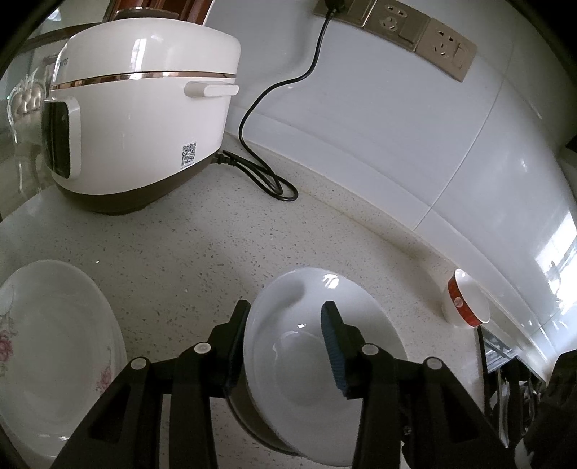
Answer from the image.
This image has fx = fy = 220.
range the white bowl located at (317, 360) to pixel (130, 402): 5 inches
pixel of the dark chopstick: not in the image
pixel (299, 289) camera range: 5 inches
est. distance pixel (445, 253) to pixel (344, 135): 11 inches
